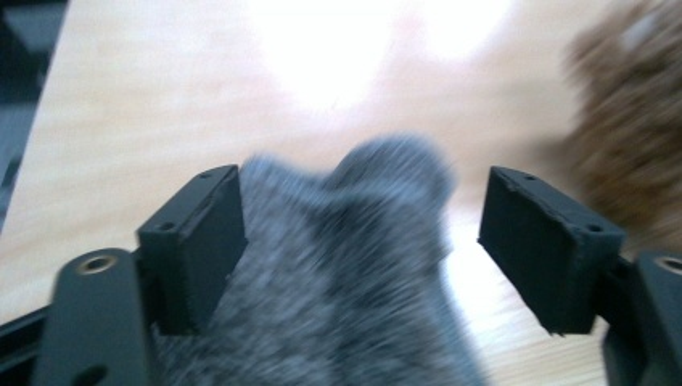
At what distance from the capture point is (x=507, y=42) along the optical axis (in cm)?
30.3

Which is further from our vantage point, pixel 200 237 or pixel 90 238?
pixel 90 238

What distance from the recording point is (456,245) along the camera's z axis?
180mm

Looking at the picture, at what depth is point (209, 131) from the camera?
0.216 metres

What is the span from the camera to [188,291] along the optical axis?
0.236ft

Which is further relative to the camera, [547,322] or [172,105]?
[172,105]

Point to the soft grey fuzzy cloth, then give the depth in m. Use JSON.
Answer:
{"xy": [346, 272], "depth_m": 0.154}

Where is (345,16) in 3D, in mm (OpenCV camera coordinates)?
(3, -156, 307)

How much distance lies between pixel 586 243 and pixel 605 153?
0.160m

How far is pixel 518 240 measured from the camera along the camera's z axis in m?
0.089

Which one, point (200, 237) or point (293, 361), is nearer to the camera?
point (200, 237)

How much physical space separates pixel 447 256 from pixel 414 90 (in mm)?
130

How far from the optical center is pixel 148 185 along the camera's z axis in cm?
19.0

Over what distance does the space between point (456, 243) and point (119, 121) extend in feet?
0.700

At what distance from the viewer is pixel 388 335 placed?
132 millimetres

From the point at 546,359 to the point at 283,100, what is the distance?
20.5cm

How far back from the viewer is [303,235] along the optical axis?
17.2cm

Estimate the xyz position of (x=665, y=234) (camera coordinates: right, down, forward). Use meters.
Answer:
(0.176, 0.022, 0.188)
